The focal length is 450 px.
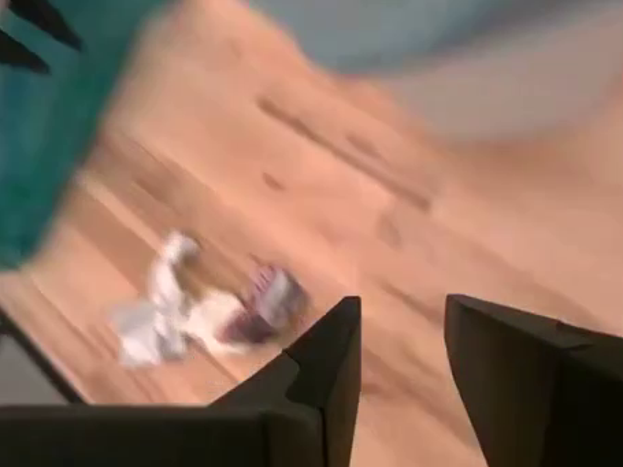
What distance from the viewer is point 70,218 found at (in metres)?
0.534

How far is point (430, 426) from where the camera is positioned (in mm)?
335

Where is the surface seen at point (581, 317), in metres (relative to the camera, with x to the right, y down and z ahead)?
(0.192, 0.059, 0.293)

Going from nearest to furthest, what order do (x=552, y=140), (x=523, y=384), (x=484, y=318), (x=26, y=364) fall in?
(x=523, y=384) < (x=484, y=318) < (x=552, y=140) < (x=26, y=364)

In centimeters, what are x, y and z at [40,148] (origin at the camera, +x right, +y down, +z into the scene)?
(-28.6, -9.0, 50.3)

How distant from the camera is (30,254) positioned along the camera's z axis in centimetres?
55.3

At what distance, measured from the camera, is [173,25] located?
490 mm

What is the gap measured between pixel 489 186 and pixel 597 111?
0.304ft

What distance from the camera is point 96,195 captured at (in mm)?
519

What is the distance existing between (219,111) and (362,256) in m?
0.210

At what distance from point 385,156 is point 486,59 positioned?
11.1cm

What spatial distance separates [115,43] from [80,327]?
0.312m

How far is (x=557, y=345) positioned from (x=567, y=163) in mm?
298

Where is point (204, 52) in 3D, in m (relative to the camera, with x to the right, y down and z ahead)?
(-0.108, -0.186, 0.468)

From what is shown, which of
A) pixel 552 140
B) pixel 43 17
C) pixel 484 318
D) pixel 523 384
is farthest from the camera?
pixel 43 17

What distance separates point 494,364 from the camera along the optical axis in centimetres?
6.7

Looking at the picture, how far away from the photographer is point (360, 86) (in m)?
0.386

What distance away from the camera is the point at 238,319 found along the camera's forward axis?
15.63 inches

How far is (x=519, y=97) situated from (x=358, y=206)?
15.4 centimetres

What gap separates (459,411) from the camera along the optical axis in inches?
12.86

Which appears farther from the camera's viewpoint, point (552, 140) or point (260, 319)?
point (260, 319)

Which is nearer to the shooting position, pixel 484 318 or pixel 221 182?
pixel 484 318

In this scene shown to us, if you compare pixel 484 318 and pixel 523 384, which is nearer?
pixel 523 384
